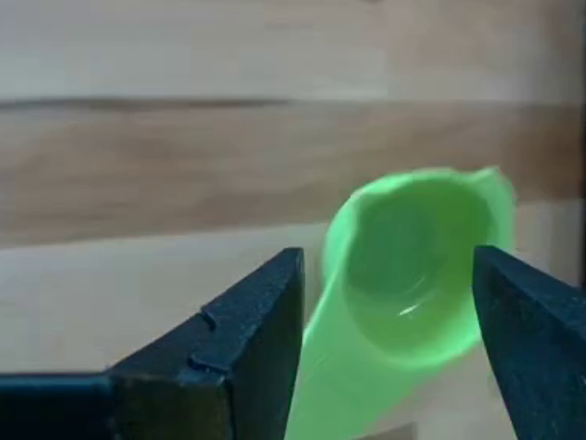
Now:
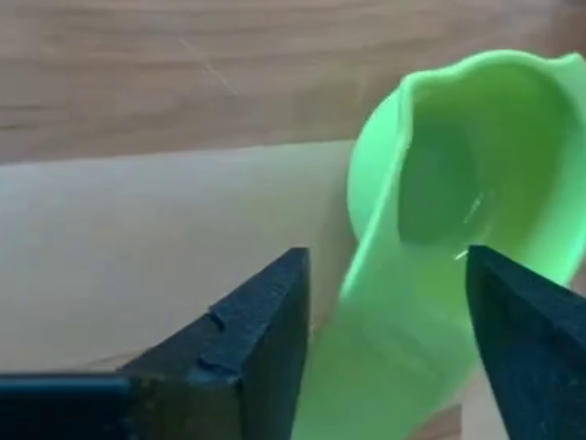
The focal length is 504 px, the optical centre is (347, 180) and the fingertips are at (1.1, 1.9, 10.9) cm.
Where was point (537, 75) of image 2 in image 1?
[456, 187]
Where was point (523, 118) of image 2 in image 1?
[459, 210]
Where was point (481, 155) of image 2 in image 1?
[430, 235]
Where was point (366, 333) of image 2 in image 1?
[323, 363]
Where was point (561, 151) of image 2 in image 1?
[482, 238]
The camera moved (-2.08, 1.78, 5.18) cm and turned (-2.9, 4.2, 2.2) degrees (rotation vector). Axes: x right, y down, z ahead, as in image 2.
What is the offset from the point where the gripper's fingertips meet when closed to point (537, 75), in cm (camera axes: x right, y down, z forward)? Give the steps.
In image 1: (456, 187)
Lens distortion: small
Corrected for the turn = (456, 187) rotated by (2.9, -4.2, -2.2) degrees = (418, 158)
Shift in x = 418 - 537 = -119 px
Pixels from centre = 418 - 347 = 71 px
Depth = (focal length × move right - pixels from centre × move ahead) / shift = (504 × (-2.08) - 71 × 5.18) / (-119) = (-1048.32 - 367.78) / (-119) = -1416.1 / (-119) = 11.9 cm
Right of the camera = (x - centre x) × depth / focal length = (537 - 347) × 11.9 / 504 = 4.5 cm
Down from the camera = (y - centre y) × depth / focal length = (75 - 180) × 11.9 / 504 = -2.5 cm
Offset = (right, down, depth) - fingertips = (4.5, -2.5, 11.9) - (1.1, 1.9, 10.9) = (3.4, -4.4, 1.0) cm
Is that point where the fingertips would close? no
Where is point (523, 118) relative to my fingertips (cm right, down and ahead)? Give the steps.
In image 1: (459, 210)
Lens distortion: small
Corrected for the turn = (459, 210) rotated by (2.9, -4.2, -2.2) degrees = (421, 181)
Shift in x = 421 - 523 = -102 px
Pixels from centre = 421 - 347 = 74 px
Depth = (focal length × move right - pixels from centre × move ahead) / shift = (504 × (-2.08) - 74 × 5.18) / (-102) = (-1048.32 - 383.32) / (-102) = -1431.64 / (-102) = 14.0 cm
Right of the camera = (x - centre x) × depth / focal length = (523 - 347) × 14.0 / 504 = 4.9 cm
Down from the camera = (y - centre y) × depth / focal length = (118 - 180) × 14.0 / 504 = -1.7 cm
Offset = (right, down, depth) - fingertips = (4.9, -1.7, 14.0) - (1.1, 1.9, 10.9) = (3.8, -3.6, 3.1) cm
Is that point where the fingertips would close? no
